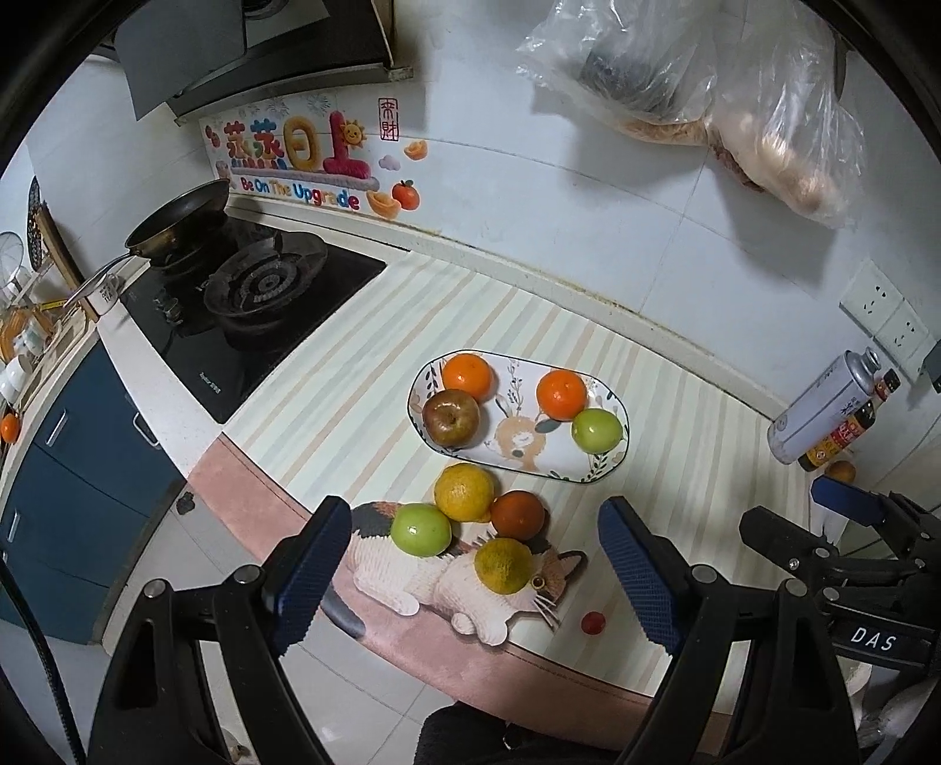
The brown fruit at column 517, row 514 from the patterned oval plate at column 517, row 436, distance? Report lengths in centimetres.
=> About 11.6 cm
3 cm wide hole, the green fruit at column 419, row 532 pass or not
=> No
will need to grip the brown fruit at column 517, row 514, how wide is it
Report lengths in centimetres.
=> About 5.2 cm
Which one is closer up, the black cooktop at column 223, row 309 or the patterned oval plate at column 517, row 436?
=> The patterned oval plate
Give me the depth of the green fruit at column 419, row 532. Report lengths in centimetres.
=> About 32.8 cm
